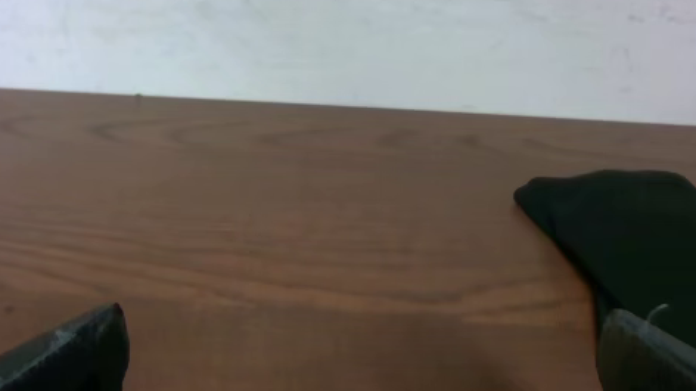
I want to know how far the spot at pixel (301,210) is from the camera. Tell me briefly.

Maybe 42.0cm.

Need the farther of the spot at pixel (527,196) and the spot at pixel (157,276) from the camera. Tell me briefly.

I think the spot at pixel (527,196).

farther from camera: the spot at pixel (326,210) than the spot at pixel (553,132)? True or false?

false

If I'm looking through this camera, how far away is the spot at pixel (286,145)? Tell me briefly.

52.1cm, roughly.

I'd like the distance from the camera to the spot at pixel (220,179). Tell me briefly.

It's roughly 46.0cm from the lens.

